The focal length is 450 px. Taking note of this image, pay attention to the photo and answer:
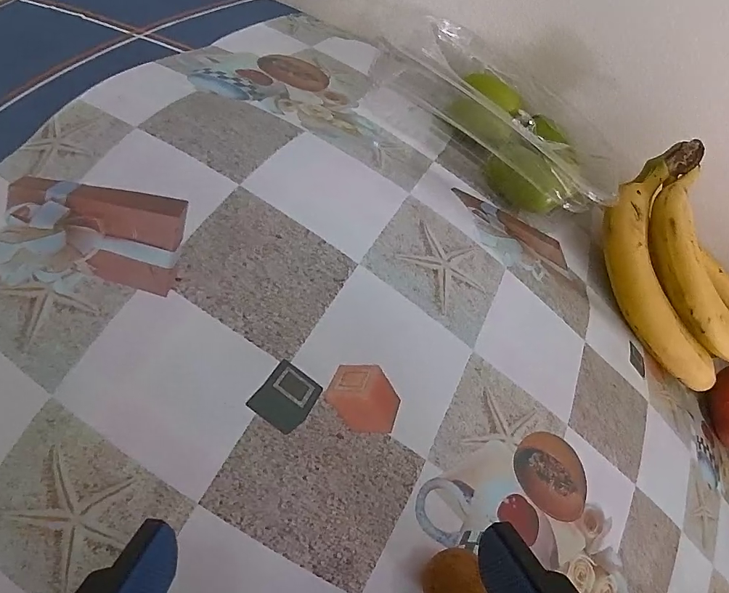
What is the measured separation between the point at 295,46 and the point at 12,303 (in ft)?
0.911

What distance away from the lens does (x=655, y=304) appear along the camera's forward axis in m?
0.268

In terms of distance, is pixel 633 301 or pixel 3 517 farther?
pixel 633 301

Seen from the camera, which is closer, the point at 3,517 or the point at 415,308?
the point at 3,517

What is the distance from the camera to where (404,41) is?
1.018ft

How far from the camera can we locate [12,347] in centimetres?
12.9

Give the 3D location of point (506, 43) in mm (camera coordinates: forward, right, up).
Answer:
(332, 124, 226)

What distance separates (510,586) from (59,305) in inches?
6.94

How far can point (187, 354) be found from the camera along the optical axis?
15.5 centimetres

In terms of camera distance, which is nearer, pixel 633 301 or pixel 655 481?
pixel 655 481

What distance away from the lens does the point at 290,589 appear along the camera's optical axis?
0.407 ft

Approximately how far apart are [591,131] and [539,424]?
0.275 metres

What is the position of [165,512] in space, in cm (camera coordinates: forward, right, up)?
(12.3, -6.5, -6.8)

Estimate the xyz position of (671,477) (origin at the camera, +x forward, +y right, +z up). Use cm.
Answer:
(23.0, 21.1, -10.5)

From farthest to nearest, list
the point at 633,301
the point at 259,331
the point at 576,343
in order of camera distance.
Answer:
1. the point at 633,301
2. the point at 576,343
3. the point at 259,331

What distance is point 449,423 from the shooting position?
184 mm

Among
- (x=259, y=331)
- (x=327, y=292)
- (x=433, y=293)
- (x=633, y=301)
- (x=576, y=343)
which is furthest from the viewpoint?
(x=633, y=301)

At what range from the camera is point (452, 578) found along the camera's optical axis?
0.422 feet

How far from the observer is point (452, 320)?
0.212 metres

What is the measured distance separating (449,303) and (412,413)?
0.062 m

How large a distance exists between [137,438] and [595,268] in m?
0.319

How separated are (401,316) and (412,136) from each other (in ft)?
0.502

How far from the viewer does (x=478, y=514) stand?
167 millimetres
